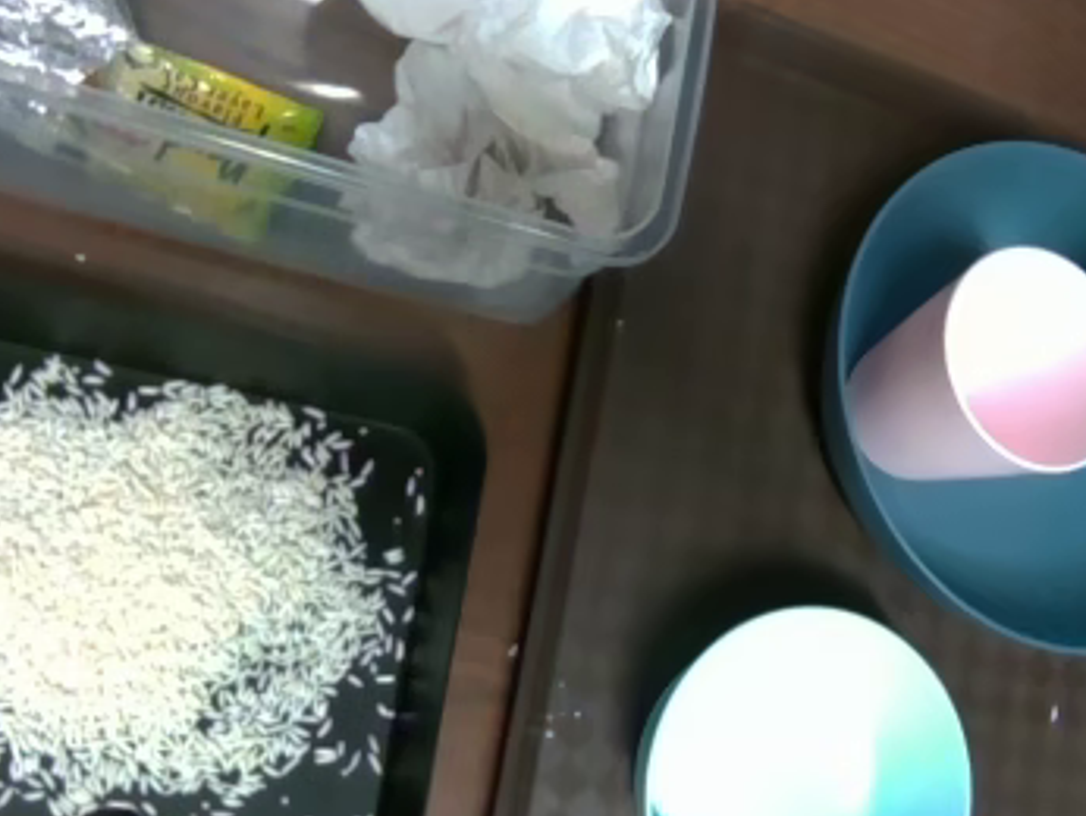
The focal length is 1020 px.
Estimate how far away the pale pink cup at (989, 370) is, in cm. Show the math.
True size: about 7.2 cm
Edges: (982, 260), (996, 476)
Size in pixels = sqrt((996 - 982)^2 + (476 - 260)^2) = 216 px
Distance = focal length * true size / size in pixels = 1020 * 7.2 / 216 = 34.0 cm
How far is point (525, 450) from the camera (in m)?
0.37
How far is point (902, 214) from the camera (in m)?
0.39
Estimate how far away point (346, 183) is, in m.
0.27
